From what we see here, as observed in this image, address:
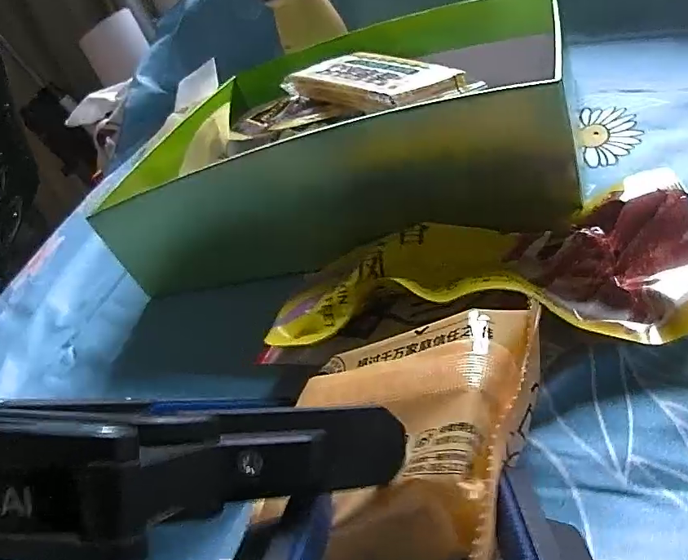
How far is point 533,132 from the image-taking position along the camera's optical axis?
164 mm

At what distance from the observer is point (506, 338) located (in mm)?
128

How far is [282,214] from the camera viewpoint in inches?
9.11

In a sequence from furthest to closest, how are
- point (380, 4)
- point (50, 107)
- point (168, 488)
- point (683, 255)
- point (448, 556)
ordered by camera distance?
point (50, 107) > point (380, 4) > point (683, 255) > point (448, 556) > point (168, 488)

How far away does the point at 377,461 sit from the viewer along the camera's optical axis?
0.346 feet

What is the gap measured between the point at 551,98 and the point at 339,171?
0.291 feet

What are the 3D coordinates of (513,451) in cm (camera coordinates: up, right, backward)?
(-4.2, 4.2, -11.5)

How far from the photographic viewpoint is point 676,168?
195 millimetres

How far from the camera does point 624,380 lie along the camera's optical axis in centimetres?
13.3

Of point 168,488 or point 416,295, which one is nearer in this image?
point 168,488

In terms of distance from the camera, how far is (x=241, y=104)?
0.415 m

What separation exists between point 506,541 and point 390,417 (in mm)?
38

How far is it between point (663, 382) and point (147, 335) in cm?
26.1

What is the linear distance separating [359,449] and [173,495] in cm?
4.6

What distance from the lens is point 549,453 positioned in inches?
4.99

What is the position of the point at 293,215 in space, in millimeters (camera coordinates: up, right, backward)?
(30, -24, -230)

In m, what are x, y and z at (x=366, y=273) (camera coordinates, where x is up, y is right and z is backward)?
(0.002, 0.008, -0.183)

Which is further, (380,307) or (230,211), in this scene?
(230,211)

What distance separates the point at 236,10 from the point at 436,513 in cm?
73.1

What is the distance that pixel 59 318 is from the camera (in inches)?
14.54

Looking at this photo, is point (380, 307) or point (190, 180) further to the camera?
point (190, 180)

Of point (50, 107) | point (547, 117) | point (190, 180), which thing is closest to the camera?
point (547, 117)

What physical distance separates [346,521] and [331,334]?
0.229 feet
